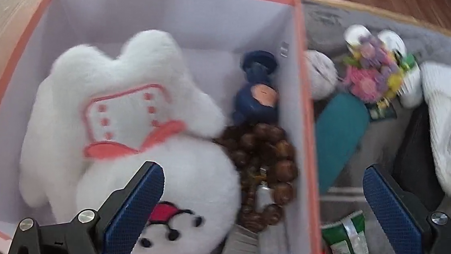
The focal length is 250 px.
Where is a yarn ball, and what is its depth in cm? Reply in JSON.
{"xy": [321, 74], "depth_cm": 32.4}
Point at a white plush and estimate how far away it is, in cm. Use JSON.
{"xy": [130, 129], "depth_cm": 16.3}
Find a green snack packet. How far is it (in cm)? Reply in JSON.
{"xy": [348, 247], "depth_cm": 24.3}
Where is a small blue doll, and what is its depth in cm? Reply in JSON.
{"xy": [256, 95], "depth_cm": 29.8}
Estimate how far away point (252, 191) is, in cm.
23.0
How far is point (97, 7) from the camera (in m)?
0.275
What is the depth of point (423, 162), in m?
0.293
